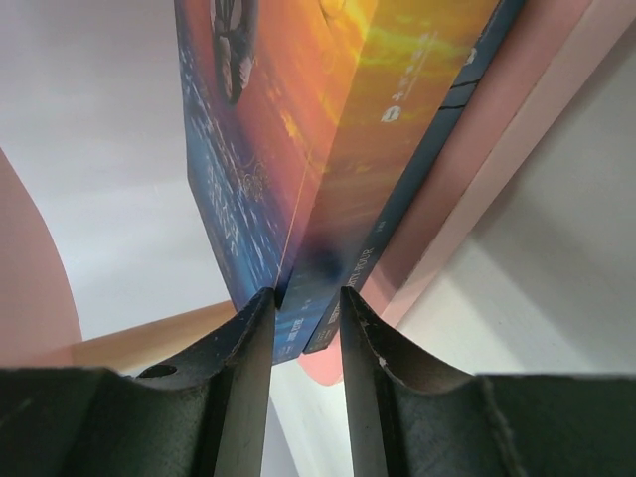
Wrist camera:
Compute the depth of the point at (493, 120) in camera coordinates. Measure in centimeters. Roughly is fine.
approx. 9 cm
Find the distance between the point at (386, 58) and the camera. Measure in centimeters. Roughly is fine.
approx. 7 cm
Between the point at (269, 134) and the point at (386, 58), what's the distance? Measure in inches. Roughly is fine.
approx. 2 in
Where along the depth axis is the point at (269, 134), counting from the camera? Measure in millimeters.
approx. 115 mm
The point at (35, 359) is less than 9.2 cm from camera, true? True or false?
false
